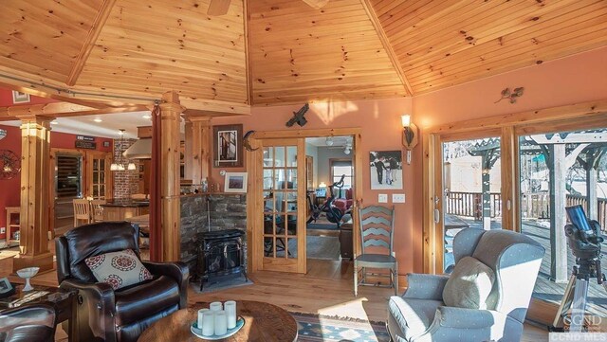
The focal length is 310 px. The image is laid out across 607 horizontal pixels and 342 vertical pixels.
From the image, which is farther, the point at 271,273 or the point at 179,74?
the point at 271,273

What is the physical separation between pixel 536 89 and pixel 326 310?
298 centimetres

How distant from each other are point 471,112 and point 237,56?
2777mm

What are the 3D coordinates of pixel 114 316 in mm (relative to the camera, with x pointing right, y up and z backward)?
(-1409, -1088, -2273)

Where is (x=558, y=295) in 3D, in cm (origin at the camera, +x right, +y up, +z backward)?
(238, -116, -285)

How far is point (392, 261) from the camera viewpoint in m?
3.57

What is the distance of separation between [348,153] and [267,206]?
22.3ft

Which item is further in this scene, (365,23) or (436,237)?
(436,237)

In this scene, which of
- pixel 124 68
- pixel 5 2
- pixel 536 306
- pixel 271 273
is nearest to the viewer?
pixel 5 2

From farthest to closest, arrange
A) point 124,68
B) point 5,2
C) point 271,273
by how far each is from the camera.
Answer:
point 271,273
point 124,68
point 5,2

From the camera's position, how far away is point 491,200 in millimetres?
3342

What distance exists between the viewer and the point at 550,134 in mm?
2863

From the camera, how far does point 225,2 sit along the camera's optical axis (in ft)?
6.95

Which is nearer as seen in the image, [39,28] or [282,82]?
[39,28]

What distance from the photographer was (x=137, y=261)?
2875 millimetres

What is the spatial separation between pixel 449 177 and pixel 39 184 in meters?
5.85

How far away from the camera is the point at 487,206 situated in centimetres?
340

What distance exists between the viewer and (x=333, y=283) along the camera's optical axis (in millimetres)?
4043

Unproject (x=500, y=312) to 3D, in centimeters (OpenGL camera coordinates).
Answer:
(125, -90, -194)

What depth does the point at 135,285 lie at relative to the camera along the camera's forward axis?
2697 millimetres

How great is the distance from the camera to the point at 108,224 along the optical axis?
118 inches

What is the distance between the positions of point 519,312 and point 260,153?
11.6 feet

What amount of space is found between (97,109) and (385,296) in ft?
15.0
